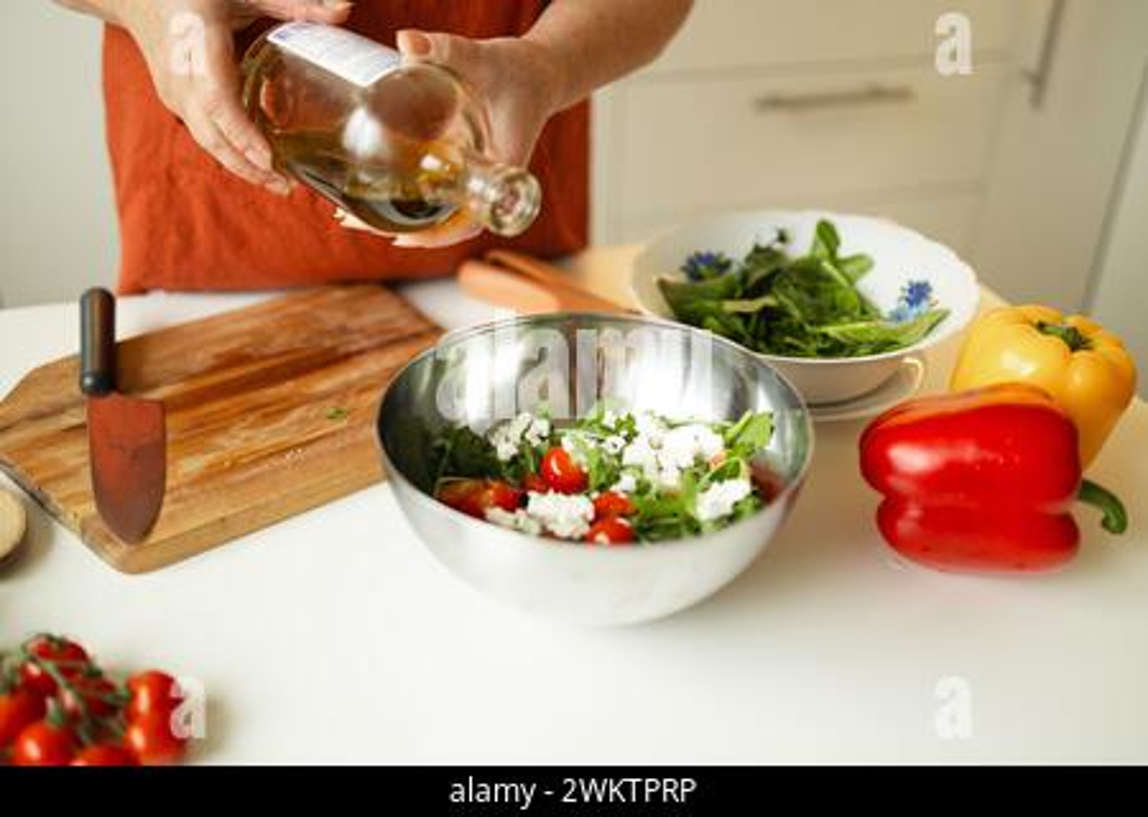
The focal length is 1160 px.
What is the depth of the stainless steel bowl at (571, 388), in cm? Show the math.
Endpoints: (382, 464), (810, 464)
Real size ≈ 31.9 cm
Size in pixels = 810 - 382 = 428 px
Depth = focal length * real size / size in pixels = 1160 * 31.9 / 428 = 86.5 cm
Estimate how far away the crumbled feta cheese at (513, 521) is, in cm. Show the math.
Endpoints: (486, 511), (541, 527)
Real size ≈ 3.8 cm
Size in pixels = sqrt((541 - 486)^2 + (527 - 511)^2) = 57 px
Depth = focal length * real size / size in pixels = 1160 * 3.8 / 57 = 77.3 cm
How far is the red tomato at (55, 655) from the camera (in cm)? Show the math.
Endpoints: (23, 681), (74, 641)
Real size ≈ 4.0 cm
Size in pixels = sqrt((74 - 23)^2 + (681 - 641)^2) = 65 px
Depth = focal length * real size / size in pixels = 1160 * 4.0 / 65 = 71.4 cm
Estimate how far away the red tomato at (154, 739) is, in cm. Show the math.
Endpoints: (124, 741), (184, 741)
Real size ≈ 3.6 cm
Size in pixels = 184 - 124 = 60 px
Depth = focal length * real size / size in pixels = 1160 * 3.6 / 60 = 69.6 cm
